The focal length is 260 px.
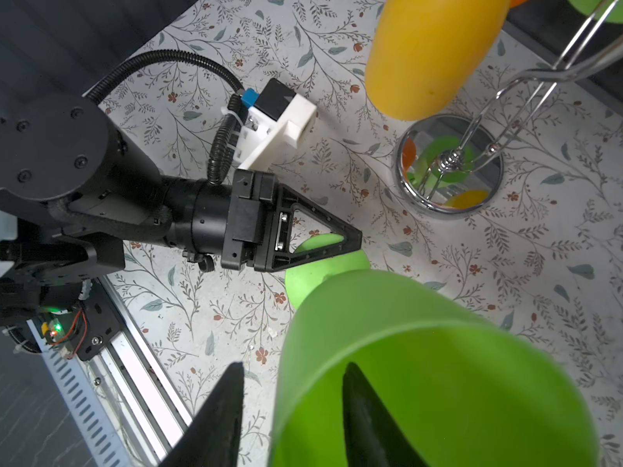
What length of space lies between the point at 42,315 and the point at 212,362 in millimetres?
262

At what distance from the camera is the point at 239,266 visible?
17.6cm

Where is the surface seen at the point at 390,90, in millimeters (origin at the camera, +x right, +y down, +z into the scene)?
(60, -103, 203)

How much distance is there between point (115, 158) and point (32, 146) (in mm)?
38

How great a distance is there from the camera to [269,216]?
0.20 m

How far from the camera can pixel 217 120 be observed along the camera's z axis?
41.8 centimetres

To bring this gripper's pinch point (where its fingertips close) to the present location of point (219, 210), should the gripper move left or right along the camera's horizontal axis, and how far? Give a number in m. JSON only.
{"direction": "left", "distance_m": 0.062}

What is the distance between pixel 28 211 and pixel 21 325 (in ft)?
1.21

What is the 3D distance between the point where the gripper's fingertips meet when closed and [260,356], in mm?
284

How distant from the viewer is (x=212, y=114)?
0.42 meters

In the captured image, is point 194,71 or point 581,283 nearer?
point 581,283

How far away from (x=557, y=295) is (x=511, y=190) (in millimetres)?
137

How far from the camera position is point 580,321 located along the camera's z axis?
0.35 metres

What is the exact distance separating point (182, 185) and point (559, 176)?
0.49 m

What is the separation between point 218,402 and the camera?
0.07m

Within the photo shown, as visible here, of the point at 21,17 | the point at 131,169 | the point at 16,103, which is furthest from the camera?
the point at 16,103

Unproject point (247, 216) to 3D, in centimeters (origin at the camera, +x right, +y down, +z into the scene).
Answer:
(-4.5, -1.1, 17.8)

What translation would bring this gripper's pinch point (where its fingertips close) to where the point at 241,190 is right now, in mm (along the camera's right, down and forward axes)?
(-40, -76, 80)

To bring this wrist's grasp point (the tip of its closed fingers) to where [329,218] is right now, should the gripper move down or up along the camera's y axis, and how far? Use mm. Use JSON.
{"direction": "up", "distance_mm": 60}

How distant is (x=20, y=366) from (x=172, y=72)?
19.03 inches

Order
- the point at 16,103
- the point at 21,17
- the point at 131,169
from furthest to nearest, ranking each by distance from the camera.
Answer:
1. the point at 16,103
2. the point at 21,17
3. the point at 131,169

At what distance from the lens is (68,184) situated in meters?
0.12

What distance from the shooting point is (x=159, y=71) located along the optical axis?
43.7 cm

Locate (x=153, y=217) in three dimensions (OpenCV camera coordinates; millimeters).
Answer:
(-114, -11, 181)

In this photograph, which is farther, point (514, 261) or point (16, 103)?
point (16, 103)

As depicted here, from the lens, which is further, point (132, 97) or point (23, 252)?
point (132, 97)

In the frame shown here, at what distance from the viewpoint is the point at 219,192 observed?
0.658 feet
